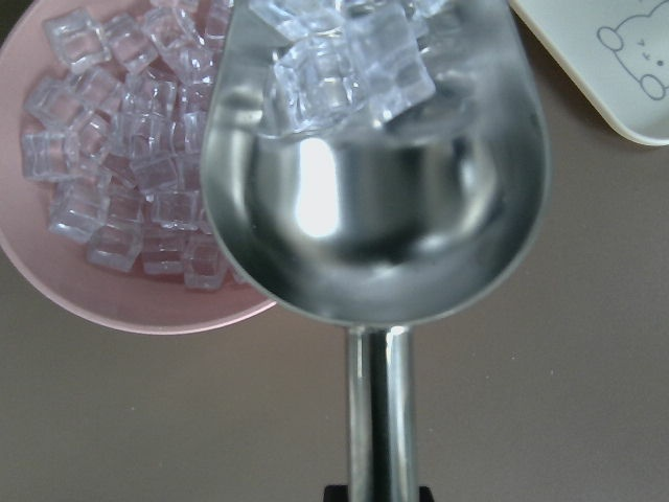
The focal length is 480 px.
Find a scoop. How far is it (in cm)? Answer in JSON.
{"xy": [374, 227], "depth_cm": 13.9}
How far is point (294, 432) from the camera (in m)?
0.289
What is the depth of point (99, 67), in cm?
26.9
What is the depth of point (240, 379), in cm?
29.6
